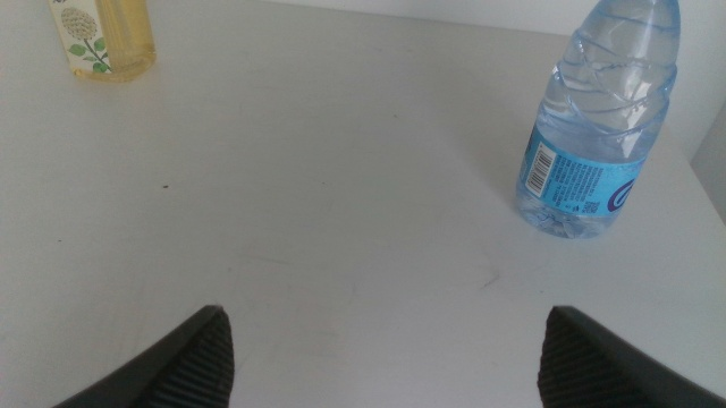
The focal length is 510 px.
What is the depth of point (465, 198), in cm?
34.1
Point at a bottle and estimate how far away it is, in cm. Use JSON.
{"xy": [604, 107], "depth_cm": 26.3}
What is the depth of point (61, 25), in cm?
39.2
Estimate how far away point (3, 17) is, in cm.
50.8
